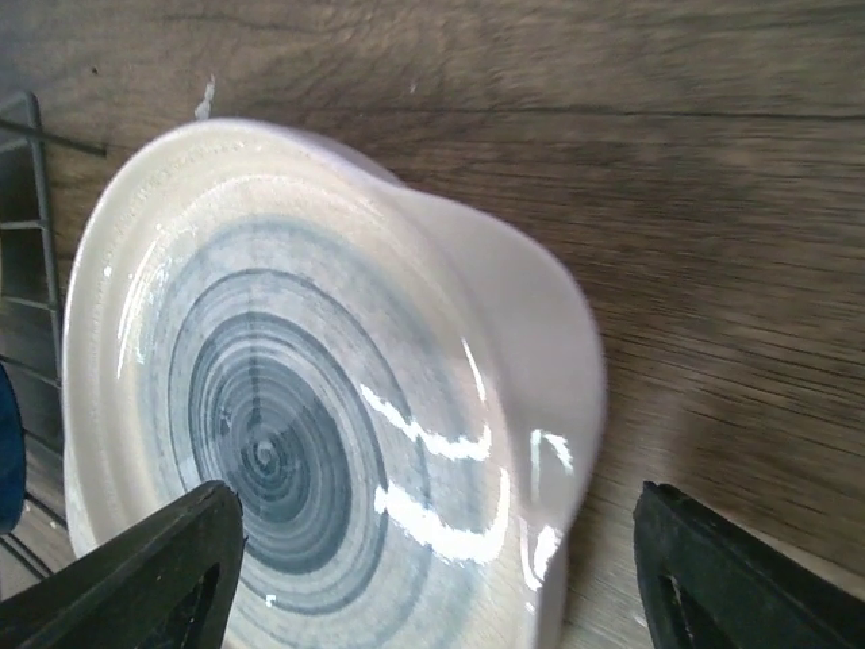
- fingertips to the translucent pale whitish plate seen at x=316, y=334 along approach axis: 6 cm.
- tool-frame planar gripper move to the translucent pale whitish plate seen at x=316, y=334: 3 cm left / 1 cm up.
